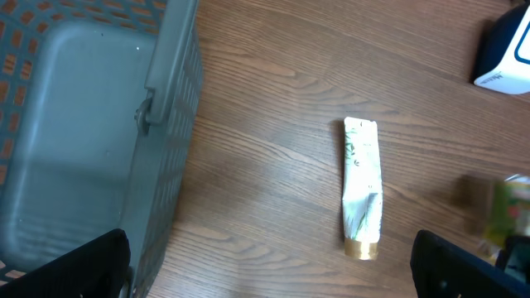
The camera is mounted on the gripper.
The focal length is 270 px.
Does the tube fit in 4 in of space side to side?
Yes
Figure out the length of the tube. Answer in inches. Reply in plain English.
At full length, the tube measures close to 8.3 in.
